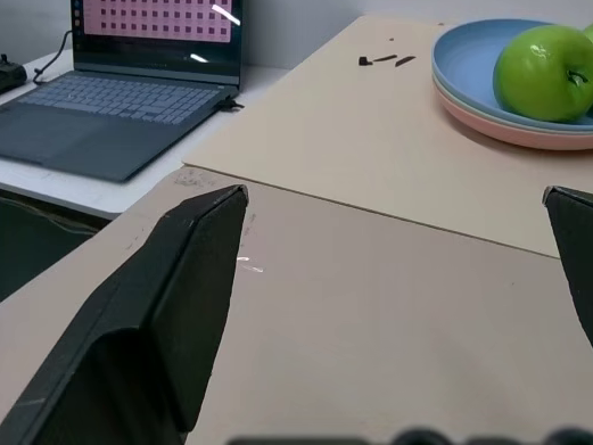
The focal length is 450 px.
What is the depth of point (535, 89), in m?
0.32
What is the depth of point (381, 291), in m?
0.24
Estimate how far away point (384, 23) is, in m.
0.60
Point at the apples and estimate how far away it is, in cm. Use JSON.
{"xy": [581, 67], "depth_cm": 31.4}
